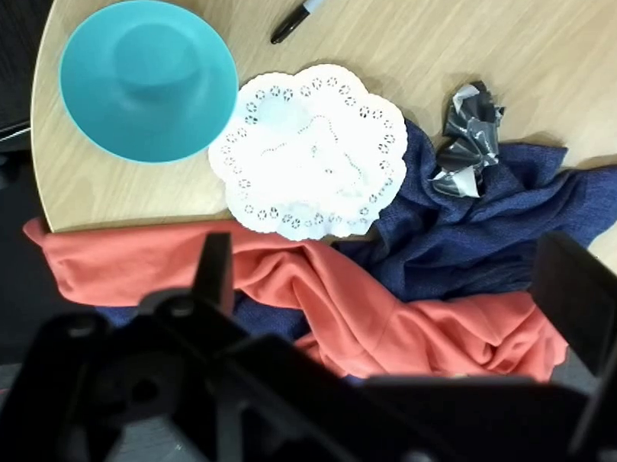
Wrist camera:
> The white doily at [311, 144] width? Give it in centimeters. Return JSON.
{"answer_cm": 23.1}
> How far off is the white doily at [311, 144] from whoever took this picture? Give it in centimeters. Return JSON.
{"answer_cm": 65.7}
